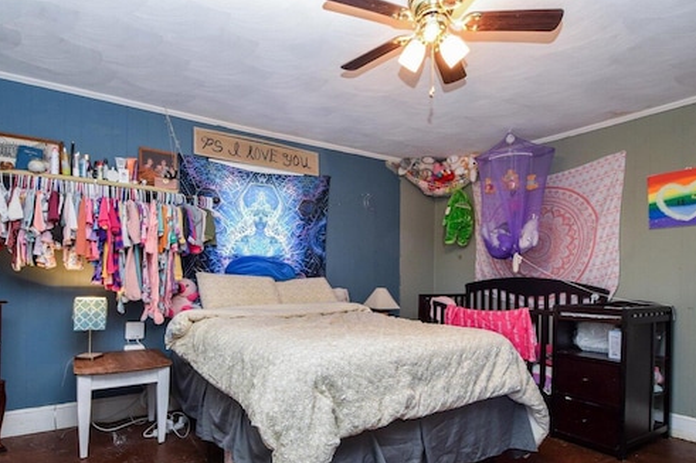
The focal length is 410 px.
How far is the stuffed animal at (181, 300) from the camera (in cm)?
313.1
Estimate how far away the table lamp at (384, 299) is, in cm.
389.8
